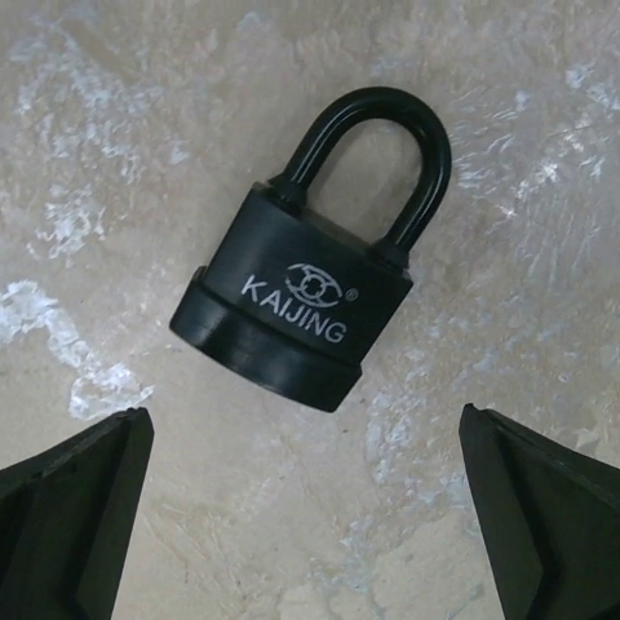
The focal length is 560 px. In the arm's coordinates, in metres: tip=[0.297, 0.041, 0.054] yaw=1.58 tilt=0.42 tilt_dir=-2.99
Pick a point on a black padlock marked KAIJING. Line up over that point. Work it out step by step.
Black padlock marked KAIJING: at (305, 291)
Where the gripper would land: (310, 390)
Gap right in the image ≈ -0.002 m
Gap up in the image ≈ 0.029 m
Image right, in the arm's axes = (cos(yaw), sin(yaw)) = (cos(1.58), sin(1.58)) = (-0.009, 1.000)
Image up, in the arm's axes = (-sin(yaw), cos(yaw)) = (-1.000, -0.009)
Move = gap right · image right + gap up · image up = -0.002 · (-0.009, 1.000) + 0.029 · (-1.000, -0.009) = (-0.029, -0.002) m
Target = tip + move = (0.297, 0.041) + (-0.029, -0.002) = (0.268, 0.039) m
Length of the move = √((-0.029)² + (-0.002)²) = 0.029 m
Already lined up (within 0.02 m)? 0.029 ≥ 0.02, so no
